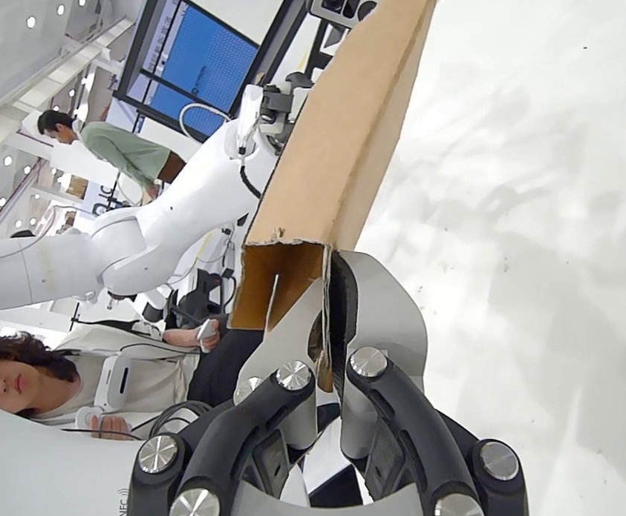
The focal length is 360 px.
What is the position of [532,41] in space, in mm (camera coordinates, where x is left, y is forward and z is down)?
(-217, 332, -218)

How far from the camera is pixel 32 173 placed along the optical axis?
466.1 cm

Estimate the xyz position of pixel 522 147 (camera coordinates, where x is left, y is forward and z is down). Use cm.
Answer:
(-18.9, 30.8, -10.2)

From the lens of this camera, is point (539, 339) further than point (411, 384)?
Yes

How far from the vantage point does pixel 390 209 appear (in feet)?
1.479

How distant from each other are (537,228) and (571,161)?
0.060 metres

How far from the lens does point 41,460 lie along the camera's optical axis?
1.080 ft

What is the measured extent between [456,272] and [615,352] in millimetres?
151

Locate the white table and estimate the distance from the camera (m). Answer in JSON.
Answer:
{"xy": [594, 188], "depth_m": 0.241}

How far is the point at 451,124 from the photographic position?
0.403m

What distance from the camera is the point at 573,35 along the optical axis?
29.4cm

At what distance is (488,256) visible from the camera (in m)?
0.304

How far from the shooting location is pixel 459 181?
364mm

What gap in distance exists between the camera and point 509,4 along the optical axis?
376mm

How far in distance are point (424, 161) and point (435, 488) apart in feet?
1.357

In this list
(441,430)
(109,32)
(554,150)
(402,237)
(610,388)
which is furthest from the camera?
(109,32)

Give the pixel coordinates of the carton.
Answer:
[348,136]

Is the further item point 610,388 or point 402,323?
point 610,388

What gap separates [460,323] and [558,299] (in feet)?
0.292
